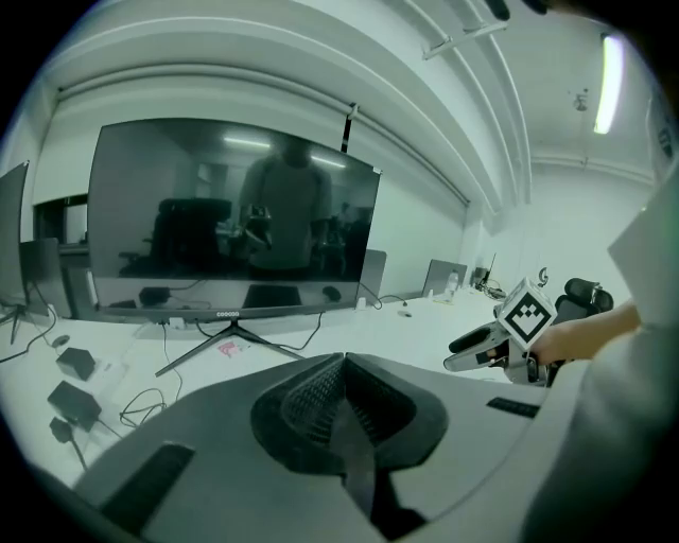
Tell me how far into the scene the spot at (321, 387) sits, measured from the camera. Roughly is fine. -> That's 8 cm.
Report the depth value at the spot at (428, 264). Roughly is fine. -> It's 136 cm away.
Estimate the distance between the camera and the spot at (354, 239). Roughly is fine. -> 37 cm from the camera.
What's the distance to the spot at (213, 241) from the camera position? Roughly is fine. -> I'd say 23 cm.
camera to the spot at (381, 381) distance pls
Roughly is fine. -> Somewhere near 7 cm.
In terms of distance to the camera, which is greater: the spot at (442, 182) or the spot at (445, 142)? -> Looks like the spot at (442, 182).
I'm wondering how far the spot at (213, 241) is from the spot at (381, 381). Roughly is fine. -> About 31 cm, straight-line.
